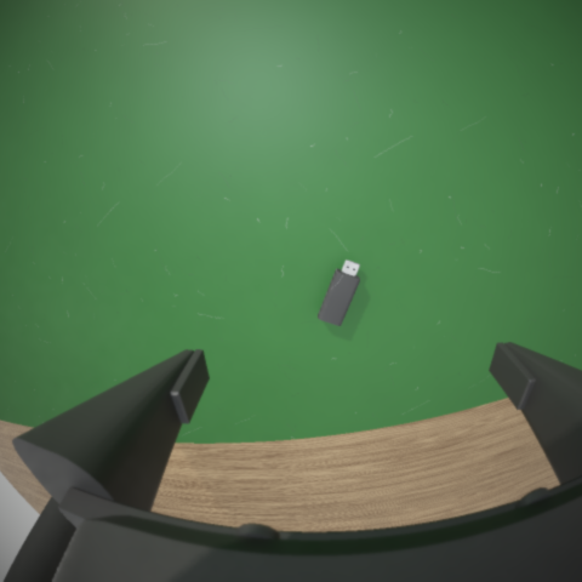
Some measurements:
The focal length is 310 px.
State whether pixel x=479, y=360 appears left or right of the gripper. Confirmed: right.
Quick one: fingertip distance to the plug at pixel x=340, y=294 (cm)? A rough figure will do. Around 9 centimetres, I'd say.
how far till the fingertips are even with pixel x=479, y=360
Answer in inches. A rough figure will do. Estimated 4 inches.
